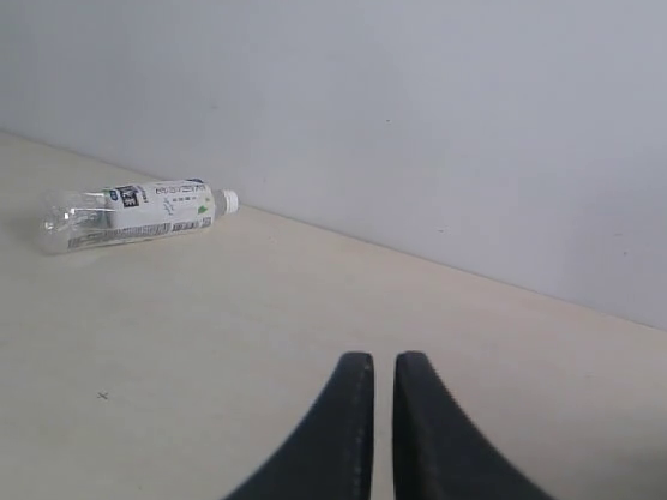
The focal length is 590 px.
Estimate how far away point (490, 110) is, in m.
0.64
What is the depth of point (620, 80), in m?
0.59
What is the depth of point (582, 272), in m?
0.69
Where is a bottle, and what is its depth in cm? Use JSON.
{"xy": [136, 212], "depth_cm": 63.8}
